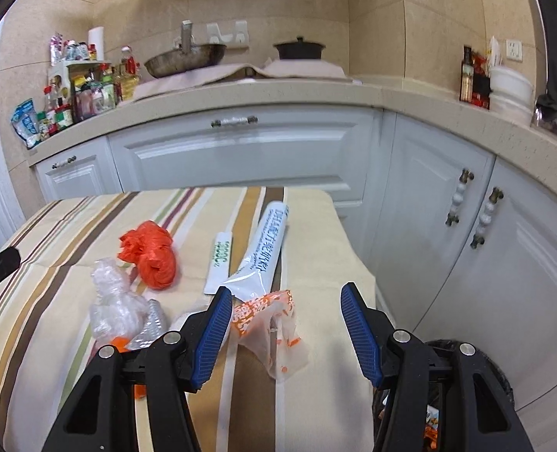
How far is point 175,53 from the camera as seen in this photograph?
55.7cm

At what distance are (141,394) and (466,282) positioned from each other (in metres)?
0.52

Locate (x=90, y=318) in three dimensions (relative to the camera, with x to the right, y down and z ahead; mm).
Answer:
(-163, 78, 145)

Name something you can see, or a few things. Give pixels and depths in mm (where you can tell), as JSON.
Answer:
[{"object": "crumpled orange bag", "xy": [148, 254], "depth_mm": 194}, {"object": "dark bin", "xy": [501, 377]}, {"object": "small white sachet", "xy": [218, 262], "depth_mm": 233}, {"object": "long white tube wrapper", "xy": [264, 247], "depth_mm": 227}]

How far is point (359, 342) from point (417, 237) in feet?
1.73

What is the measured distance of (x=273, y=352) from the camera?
0.518ft

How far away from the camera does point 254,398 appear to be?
5.03 inches

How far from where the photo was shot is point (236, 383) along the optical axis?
0.14 metres

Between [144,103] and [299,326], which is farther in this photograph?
[144,103]

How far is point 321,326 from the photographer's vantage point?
0.577ft

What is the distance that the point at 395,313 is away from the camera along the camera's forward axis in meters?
0.64

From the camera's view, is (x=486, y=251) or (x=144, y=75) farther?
(x=144, y=75)

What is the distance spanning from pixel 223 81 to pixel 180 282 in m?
0.55

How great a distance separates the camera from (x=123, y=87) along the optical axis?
2.210 ft

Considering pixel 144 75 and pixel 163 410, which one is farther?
pixel 144 75

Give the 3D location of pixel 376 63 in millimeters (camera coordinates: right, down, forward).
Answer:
(376, -640, 708)

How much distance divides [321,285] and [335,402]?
0.361 ft

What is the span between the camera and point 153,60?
0.59 m
